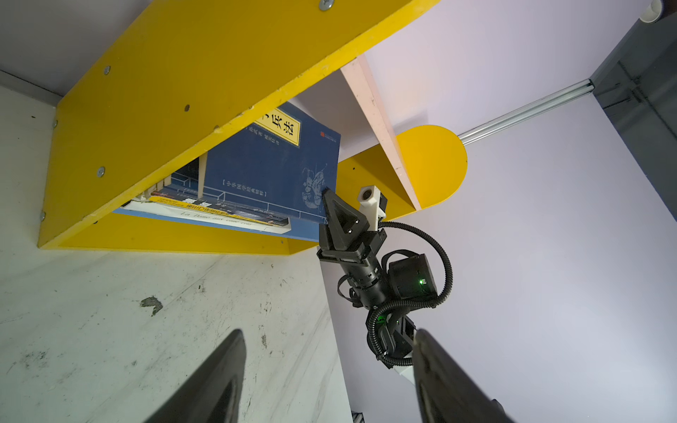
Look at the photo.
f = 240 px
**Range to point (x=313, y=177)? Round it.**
32cm

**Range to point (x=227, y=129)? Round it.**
18cm

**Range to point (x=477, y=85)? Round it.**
59cm

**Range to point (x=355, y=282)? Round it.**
38cm

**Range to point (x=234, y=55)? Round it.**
18cm

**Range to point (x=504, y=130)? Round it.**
77cm

